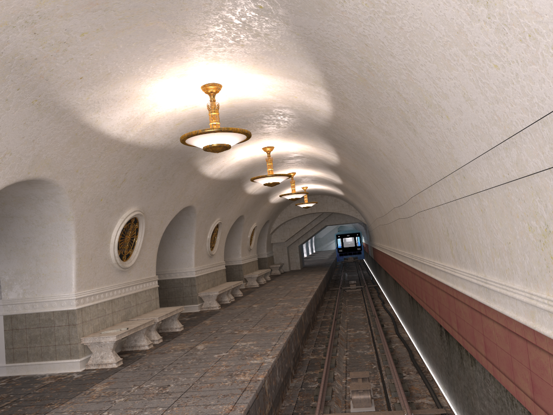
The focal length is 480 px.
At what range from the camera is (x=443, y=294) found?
652cm

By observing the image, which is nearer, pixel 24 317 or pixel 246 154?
pixel 24 317

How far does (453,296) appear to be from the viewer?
584 centimetres

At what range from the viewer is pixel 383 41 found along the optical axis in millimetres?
3565

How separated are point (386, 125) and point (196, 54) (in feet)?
7.81

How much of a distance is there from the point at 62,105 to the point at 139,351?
487 cm

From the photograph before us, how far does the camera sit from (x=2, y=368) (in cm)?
777

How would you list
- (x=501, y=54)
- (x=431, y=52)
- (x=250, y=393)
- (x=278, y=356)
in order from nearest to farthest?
(x=501, y=54)
(x=431, y=52)
(x=250, y=393)
(x=278, y=356)

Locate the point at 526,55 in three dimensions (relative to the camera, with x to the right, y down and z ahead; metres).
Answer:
(1.13, -0.68, 2.16)

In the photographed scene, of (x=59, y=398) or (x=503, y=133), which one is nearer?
(x=503, y=133)

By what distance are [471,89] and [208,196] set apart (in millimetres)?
10574

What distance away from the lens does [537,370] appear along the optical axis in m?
3.29

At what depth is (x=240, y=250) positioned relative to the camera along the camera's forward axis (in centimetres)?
1952

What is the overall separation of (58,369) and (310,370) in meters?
4.92

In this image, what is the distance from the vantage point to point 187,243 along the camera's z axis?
13.6 meters

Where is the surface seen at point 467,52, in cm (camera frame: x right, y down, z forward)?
(106, -86, 265)

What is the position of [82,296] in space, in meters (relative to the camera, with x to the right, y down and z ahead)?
(-3.17, 1.45, 7.82)

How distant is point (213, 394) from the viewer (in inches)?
224

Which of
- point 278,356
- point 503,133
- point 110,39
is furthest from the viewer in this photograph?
point 278,356

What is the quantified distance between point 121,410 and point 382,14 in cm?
488

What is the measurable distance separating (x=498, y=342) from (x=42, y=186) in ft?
19.6

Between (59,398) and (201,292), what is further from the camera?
(201,292)

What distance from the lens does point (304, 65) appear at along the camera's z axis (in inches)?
212
